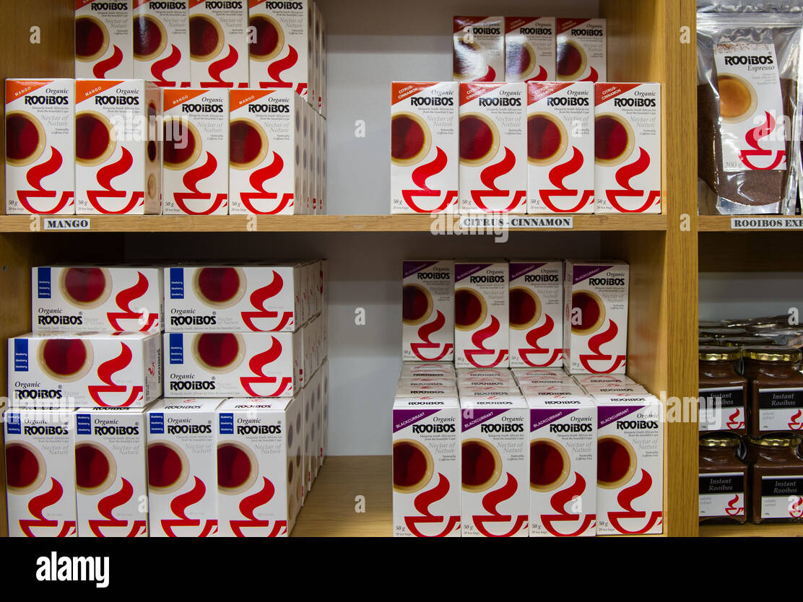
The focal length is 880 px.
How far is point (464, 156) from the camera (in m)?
0.874
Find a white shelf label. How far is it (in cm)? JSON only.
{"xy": [786, 222], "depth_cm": 86.3}
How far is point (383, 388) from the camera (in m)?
1.088
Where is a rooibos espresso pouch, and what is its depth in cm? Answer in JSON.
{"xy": [748, 101], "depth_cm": 89.1}
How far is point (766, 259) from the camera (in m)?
1.116
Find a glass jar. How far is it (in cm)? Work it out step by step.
Pixel: (775, 391)
Edges: (768, 346), (782, 432)
Span in pixels = √((782 - 768)² + (432 - 346)²) = 87 px
Actual span ≈ 8.9 cm
Depth = focal length · actual span / span in pixels = 880 · 8.9 / 87 = 90.0 cm
